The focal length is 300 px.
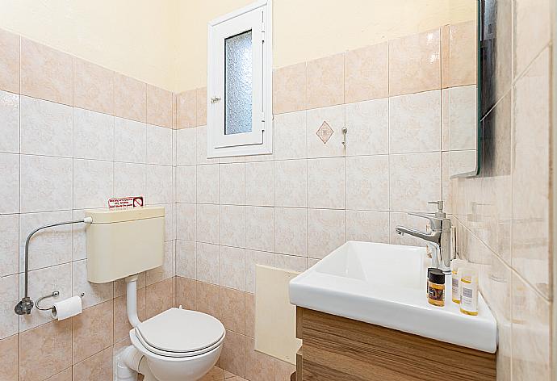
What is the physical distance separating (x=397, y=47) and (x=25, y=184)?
1.76 m

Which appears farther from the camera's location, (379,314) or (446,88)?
(446,88)

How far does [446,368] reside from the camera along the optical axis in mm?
602

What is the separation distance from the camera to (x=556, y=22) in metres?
0.33

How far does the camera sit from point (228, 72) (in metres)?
1.90

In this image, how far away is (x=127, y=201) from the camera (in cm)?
175

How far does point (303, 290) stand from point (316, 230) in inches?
32.4

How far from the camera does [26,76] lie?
4.36 ft

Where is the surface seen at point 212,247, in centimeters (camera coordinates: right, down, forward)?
(-42, 36, 192)

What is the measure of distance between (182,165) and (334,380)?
168cm

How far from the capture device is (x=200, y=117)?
6.50 ft

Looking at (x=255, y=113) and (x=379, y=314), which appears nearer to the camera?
(x=379, y=314)

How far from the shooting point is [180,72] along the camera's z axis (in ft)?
6.84

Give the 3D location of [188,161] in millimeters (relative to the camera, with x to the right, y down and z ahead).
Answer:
(-607, -193, 2029)

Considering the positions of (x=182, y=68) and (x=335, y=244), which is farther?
(x=182, y=68)

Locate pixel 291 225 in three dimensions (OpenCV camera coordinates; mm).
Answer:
(68, 190, 1629)

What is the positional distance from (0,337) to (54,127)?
926 millimetres

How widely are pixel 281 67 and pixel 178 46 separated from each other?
891 millimetres

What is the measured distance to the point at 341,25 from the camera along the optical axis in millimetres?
1504

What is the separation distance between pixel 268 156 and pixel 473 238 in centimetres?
113

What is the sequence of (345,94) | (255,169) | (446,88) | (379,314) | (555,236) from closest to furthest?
1. (555,236)
2. (379,314)
3. (446,88)
4. (345,94)
5. (255,169)

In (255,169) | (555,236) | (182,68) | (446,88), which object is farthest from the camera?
(182,68)

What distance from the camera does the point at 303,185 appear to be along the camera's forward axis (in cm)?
159
